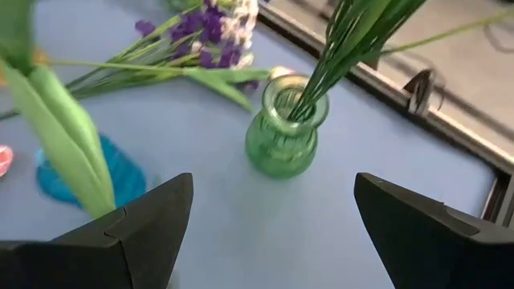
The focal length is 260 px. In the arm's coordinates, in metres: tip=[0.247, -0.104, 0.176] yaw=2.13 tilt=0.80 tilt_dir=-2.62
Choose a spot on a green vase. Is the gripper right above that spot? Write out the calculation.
Green vase: at (281, 140)
Spot straight below the gripper: (259, 233)
Gap right in the picture ≈ 0.014 m
Gap up in the picture ≈ 0.066 m
Picture right, in the arm's axes = (cos(yaw), sin(yaw)) = (cos(2.13), sin(2.13)) = (-0.531, 0.848)
Picture up, in the arm's axes = (-sin(yaw), cos(yaw)) = (-0.848, -0.531)
Move = gap right × picture right + gap up × picture up = 0.014 × (-0.531, 0.848) + 0.066 × (-0.848, -0.531) = (-0.063, -0.023) m
New position = tip + move = (0.247, -0.104) + (-0.063, -0.023) = (0.184, -0.127) m
Distance to move = √((-0.063)² + (-0.023)²) = 0.067 m
Lined up (within 0.02 m)? 0.067 ≥ 0.02, so no
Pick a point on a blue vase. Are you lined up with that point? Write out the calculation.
Blue vase: at (127, 176)
Spot straight below the gripper: (259, 233)
Gap right in the picture ≈ -0.125 m
Gap up in the picture ≈ 0.044 m
Picture right, in the arm's axes = (cos(yaw), sin(yaw)) = (cos(2.13), sin(2.13)) = (-0.531, 0.848)
Picture up, in the arm's axes = (-sin(yaw), cos(yaw)) = (-0.848, -0.531)
Move = gap right × picture right + gap up × picture up = -0.125 × (-0.531, 0.848) + 0.044 × (-0.848, -0.531) = (0.029, -0.129) m
New position = tip + move = (0.247, -0.104) + (0.029, -0.129) = (0.276, -0.233) m
Distance to move = √(0.029² + (-0.129)²) = 0.132 m
Lined up (within 0.02 m)? 0.132 ≥ 0.02, so no
